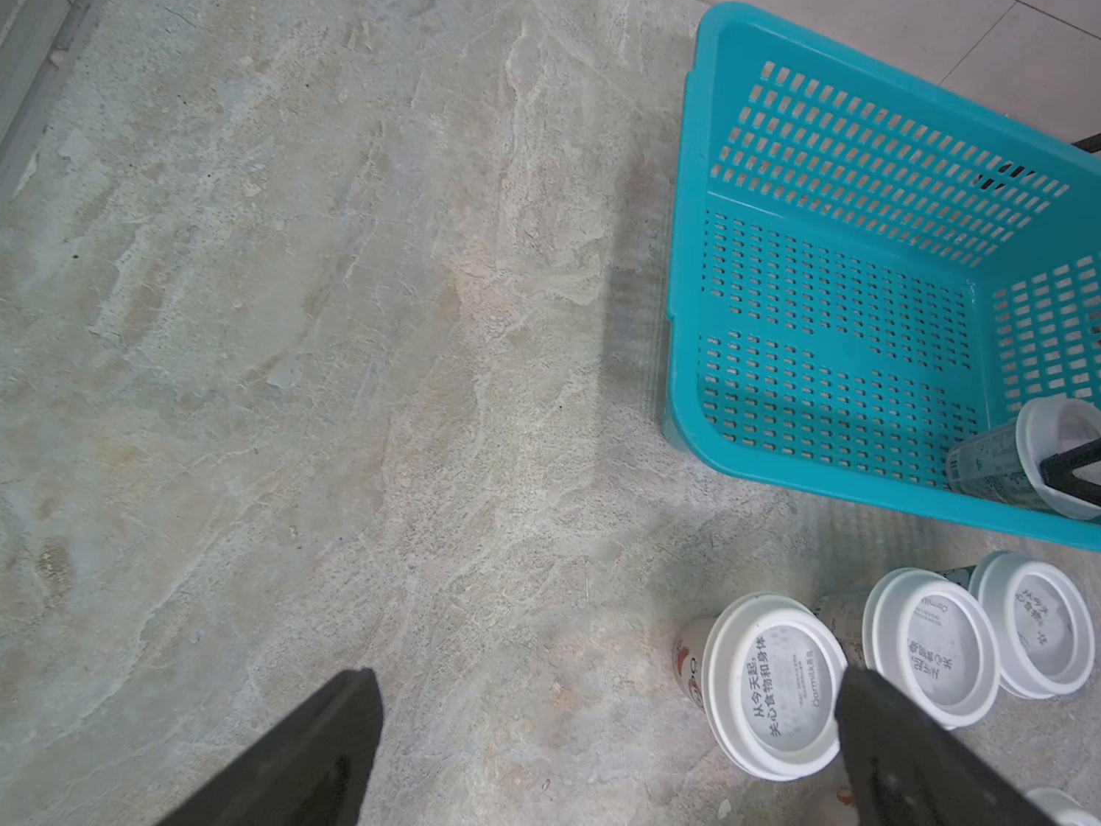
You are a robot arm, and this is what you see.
Hey, in this wrist-cam shot, is the white-lidded yogurt cup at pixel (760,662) down or up from the teal basket at pixel (907,247)?
A) up B) down
B

Is the white-lidded yogurt cup too wide to fit between gripper fingers that open to 0.13 m?
A) No B) Yes
A

Toward which side of the image, left or right, must the white-lidded yogurt cup move to be horizontally centred?
A) right B) left
B

To reach the white-lidded yogurt cup, which is stationary, would the teal basket at pixel (907,247) move closer to the camera or farther from the camera?
A) farther B) closer
B

